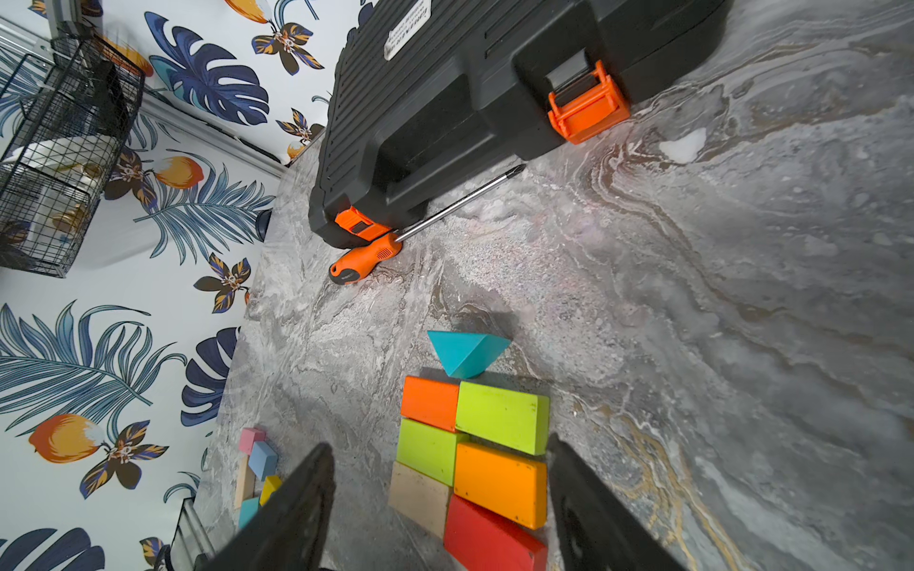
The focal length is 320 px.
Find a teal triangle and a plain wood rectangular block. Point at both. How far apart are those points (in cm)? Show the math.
Teal triangle: pixel (468, 351), depth: about 21.1 cm
Plain wood rectangular block: pixel (420, 496), depth: about 22.6 cm
Difference across the image: about 10.4 cm
Depth difference = 22.6 - 21.1 = 1.5 cm
Distance = sqrt(difference across the image^2 + depth difference^2) = sqrt(10.4^2 + 1.5^2) = 10.5 cm
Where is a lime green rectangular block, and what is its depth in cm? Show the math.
Position in the image: (506, 417)
Edges: (457, 410), (548, 427)
Apparent span = sqrt((548 - 457)^2 + (427 - 410)^2) = 93 px
Physical span: about 6.2 cm
Distance = focal length * physical span / apparent span = 320 * 6.2 / 93 = 21.3 cm
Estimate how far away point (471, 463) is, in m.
0.205
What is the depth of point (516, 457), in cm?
19.1
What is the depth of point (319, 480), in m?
0.085
